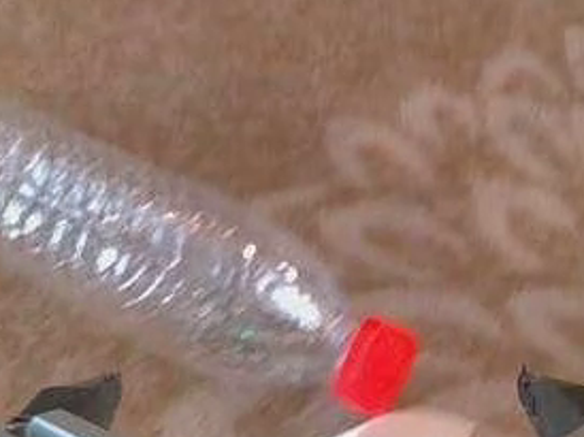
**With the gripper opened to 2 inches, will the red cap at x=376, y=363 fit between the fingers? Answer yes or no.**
yes

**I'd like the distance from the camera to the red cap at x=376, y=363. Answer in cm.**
27.6 centimeters

